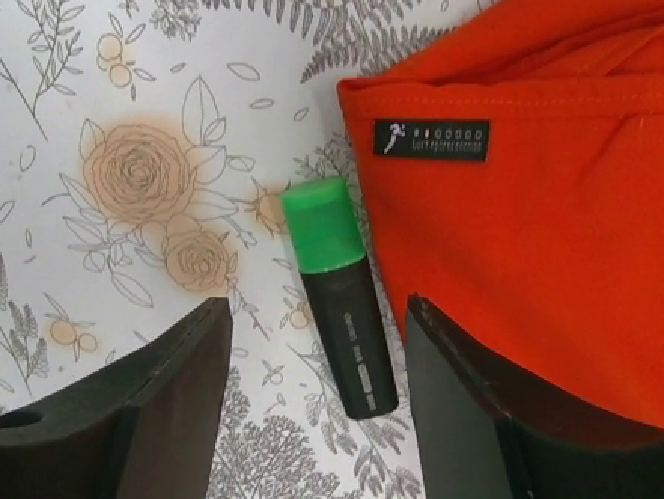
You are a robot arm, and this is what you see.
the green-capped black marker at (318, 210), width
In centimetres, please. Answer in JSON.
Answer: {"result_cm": 2.6}
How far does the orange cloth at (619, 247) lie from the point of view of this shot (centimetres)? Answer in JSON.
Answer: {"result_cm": 20.5}
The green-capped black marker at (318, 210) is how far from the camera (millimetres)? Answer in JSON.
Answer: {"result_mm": 220}
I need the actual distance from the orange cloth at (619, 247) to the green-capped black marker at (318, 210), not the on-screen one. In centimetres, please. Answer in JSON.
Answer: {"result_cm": 10.7}
